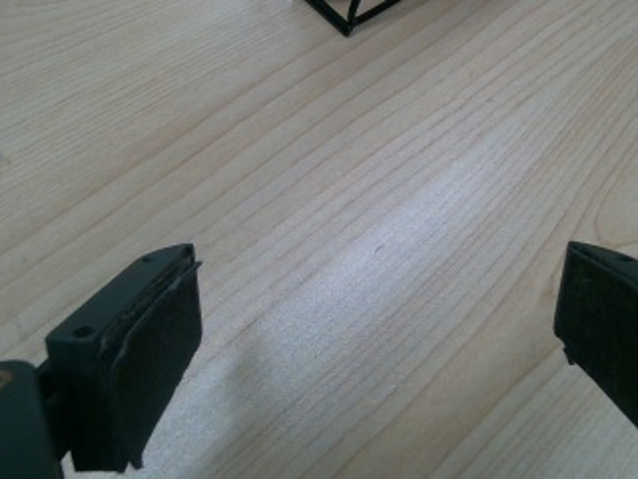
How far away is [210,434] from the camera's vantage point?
126mm

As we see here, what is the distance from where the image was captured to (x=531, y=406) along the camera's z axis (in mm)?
127

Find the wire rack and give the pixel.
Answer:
(347,14)

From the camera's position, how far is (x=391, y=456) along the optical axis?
0.122m

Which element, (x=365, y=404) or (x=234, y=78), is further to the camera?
(x=234, y=78)

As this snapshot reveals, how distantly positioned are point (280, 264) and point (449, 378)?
64 millimetres

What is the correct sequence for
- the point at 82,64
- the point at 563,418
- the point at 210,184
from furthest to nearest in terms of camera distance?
the point at 82,64 → the point at 210,184 → the point at 563,418

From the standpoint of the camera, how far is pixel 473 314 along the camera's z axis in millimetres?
138

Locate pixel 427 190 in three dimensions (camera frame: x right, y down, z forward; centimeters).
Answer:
(3.9, -1.8, 15.5)

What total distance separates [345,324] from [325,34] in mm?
123

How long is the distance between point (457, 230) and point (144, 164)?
0.378ft

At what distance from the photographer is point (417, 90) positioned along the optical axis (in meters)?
0.172

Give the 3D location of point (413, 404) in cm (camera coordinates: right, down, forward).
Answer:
(2.8, 4.9, 12.8)

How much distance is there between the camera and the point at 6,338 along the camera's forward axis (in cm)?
13.7

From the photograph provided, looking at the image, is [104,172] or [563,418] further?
[104,172]

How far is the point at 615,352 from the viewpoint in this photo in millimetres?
78

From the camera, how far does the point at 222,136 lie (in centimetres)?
16.4

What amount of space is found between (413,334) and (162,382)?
0.266 feet
